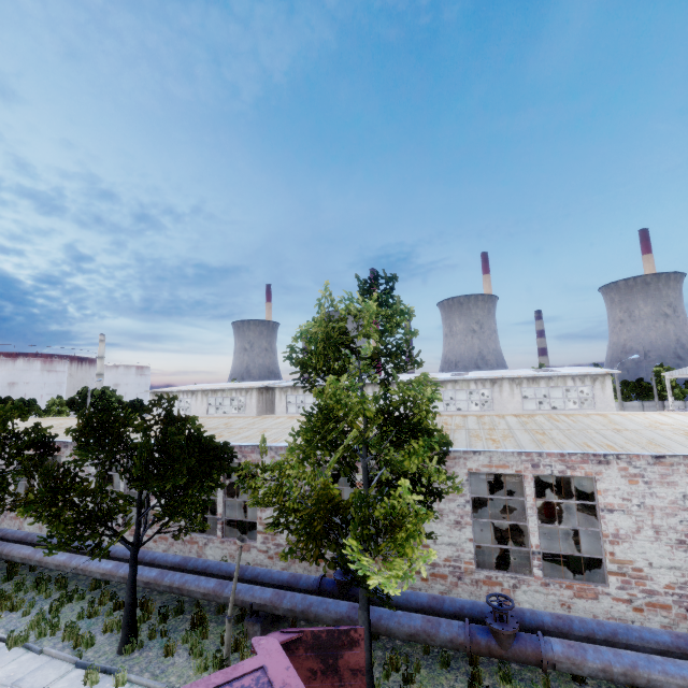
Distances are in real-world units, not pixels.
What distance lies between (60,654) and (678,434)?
20.1 metres

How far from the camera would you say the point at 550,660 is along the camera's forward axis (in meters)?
7.66

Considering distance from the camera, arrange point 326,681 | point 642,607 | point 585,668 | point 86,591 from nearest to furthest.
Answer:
point 326,681
point 585,668
point 642,607
point 86,591

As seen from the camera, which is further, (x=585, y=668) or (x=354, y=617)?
(x=354, y=617)

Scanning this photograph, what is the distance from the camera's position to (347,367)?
9320mm

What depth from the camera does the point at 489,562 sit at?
13.9 meters

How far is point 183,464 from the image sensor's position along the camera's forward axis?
393 inches

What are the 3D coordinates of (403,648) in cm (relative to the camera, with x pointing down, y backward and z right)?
(844, -953, 165)

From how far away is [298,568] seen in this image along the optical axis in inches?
523

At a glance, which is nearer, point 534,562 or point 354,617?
point 354,617

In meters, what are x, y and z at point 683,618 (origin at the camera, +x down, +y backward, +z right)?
(7.59, -9.51, 9.37)

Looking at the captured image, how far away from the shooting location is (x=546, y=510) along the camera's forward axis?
18.3 m

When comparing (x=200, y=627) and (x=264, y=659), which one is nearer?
(x=264, y=659)

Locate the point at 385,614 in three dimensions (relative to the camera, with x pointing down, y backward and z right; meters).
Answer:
(7.12, -9.05, 1.09)

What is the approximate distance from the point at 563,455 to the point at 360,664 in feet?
28.2

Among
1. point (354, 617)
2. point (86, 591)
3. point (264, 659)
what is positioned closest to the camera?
point (264, 659)

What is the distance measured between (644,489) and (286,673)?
10984 millimetres

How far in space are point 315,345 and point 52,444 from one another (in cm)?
1945

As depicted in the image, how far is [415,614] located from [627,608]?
6399mm

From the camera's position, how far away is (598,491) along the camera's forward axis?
34.4ft

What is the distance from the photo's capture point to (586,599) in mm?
10258

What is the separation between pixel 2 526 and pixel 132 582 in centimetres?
1593

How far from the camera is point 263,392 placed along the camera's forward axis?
138 ft
